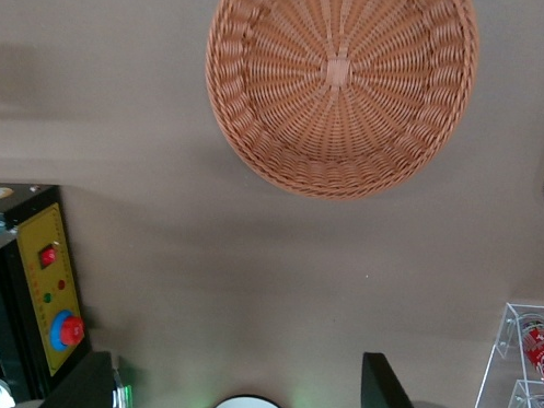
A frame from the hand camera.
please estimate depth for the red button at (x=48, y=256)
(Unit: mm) I'd estimate 573 millimeters.
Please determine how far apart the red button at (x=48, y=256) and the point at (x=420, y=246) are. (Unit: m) That's roughly 0.510 meters.
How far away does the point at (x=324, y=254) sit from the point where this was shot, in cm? The depth is 60.1 centimeters.
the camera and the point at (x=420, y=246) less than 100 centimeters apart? Yes
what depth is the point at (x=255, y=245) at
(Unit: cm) Maybe 60.6 centimeters.
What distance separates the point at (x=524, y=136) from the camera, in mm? Maybe 524 millimeters.
